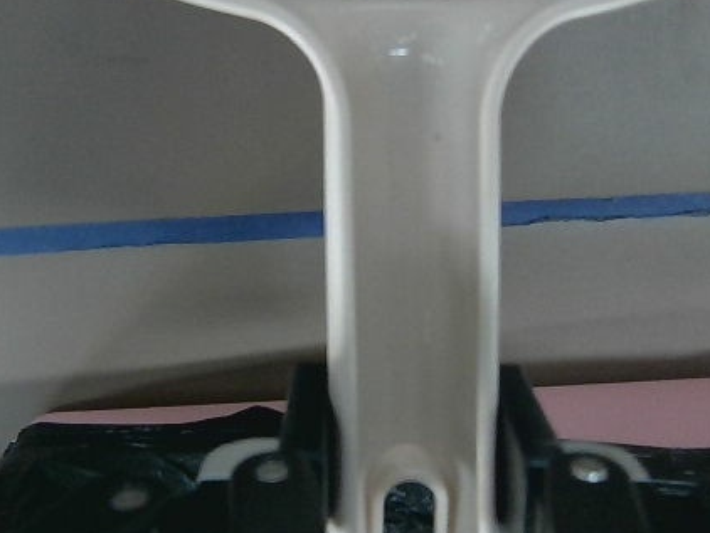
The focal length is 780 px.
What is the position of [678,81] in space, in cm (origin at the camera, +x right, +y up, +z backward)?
(11.1, 6.3, -26.5)

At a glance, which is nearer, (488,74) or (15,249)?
(488,74)

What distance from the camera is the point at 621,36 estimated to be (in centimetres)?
25.9

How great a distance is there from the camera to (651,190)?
276mm

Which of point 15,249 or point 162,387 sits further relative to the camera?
point 162,387

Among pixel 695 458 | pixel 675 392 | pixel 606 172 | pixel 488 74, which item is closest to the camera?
pixel 488 74

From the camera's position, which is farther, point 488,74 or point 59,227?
point 59,227

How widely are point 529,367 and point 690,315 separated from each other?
0.063 metres

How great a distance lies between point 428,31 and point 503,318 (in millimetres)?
167

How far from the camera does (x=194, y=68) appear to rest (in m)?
0.250

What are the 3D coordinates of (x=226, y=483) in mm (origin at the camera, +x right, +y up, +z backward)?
(-18, -30, -109)

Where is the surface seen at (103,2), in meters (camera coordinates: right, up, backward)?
(-0.079, 0.083, -0.241)

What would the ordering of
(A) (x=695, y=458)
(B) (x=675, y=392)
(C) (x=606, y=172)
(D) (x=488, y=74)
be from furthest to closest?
(B) (x=675, y=392) → (C) (x=606, y=172) → (A) (x=695, y=458) → (D) (x=488, y=74)

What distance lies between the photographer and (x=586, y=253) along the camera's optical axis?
0.281 m

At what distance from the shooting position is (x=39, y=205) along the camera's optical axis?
0.850 feet

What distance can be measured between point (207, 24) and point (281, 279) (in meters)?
0.089

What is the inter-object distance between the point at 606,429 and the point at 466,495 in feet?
0.502

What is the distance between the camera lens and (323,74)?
0.136 metres

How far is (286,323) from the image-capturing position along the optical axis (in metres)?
0.279

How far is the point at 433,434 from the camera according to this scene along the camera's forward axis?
0.472ft

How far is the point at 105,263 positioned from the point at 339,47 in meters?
0.160

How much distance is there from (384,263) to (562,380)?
0.583 ft

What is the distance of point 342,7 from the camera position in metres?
0.135
